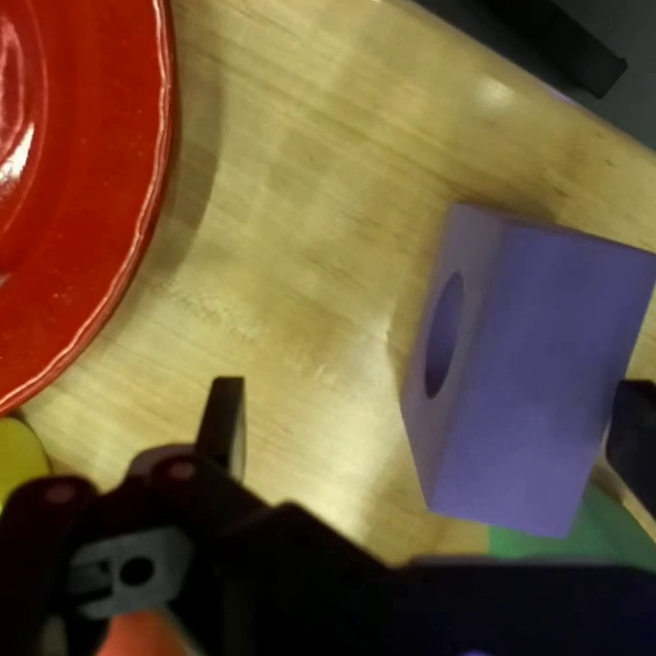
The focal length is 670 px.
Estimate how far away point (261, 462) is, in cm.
25.3
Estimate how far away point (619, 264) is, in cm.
15.3
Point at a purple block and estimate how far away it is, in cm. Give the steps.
Location: (538, 297)
Opposite edges: (479, 520), (558, 226)
Span in pixels = √((558 − 479)² + (520 − 226)²) = 304 px
True span ≈ 7.5 cm
Distance from the camera = focal length × true span ÷ span in pixels = 670 × 7.5 ÷ 304 = 16.5 cm
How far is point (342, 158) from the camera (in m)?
0.225
